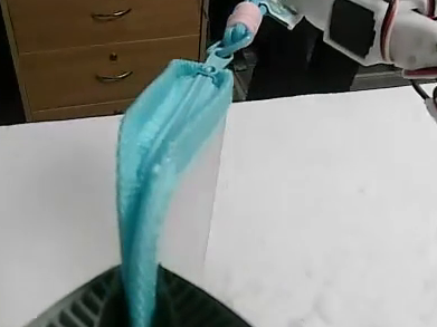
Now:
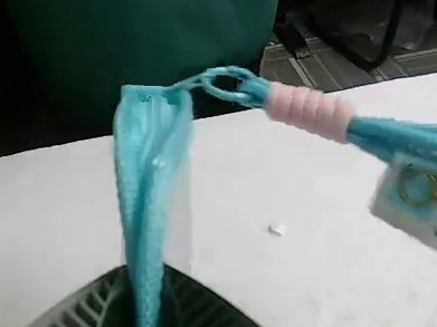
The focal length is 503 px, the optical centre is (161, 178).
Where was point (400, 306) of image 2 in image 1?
[300, 289]
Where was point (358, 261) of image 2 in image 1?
[271, 253]
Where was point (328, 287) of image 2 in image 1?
[245, 272]
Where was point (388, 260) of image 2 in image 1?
[295, 254]
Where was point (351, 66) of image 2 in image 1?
hidden
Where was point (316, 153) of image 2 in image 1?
[247, 165]
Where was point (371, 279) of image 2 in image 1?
[280, 268]
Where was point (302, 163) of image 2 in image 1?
[234, 173]
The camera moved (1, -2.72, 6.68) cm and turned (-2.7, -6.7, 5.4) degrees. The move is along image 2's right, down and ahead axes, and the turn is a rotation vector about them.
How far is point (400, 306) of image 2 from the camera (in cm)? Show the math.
Match in image 1: (300, 289)
Lens distortion: small
Corrected for the turn = (300, 289) rotated by (2.7, 6.7, -5.4) degrees = (373, 252)
Shift in y = 252 - 306 = -54 px
Pixels from centre = 252 - 178 = 74 px
Depth = (focal length × move down - pixels from centre × move ahead) / shift = (503 × (-2.72) - 74 × 6.68) / (-54) = (-1368.16 - 494.32) / (-54) = -1862.48 / (-54) = 34.5 cm
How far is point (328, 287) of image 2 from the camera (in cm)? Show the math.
Match in image 1: (245, 272)
Lens distortion: small
Corrected for the turn = (245, 272) rotated by (2.7, 6.7, -5.4) degrees = (314, 239)
Shift in y = 239 - 287 = -48 px
Pixels from centre = 239 - 178 = 61 px
Depth = (focal length × move down - pixels from centre × move ahead) / shift = (503 × (-2.72) - 61 × 6.68) / (-48) = (-1368.16 - 407.48) / (-48) = -1775.64 / (-48) = 37.0 cm
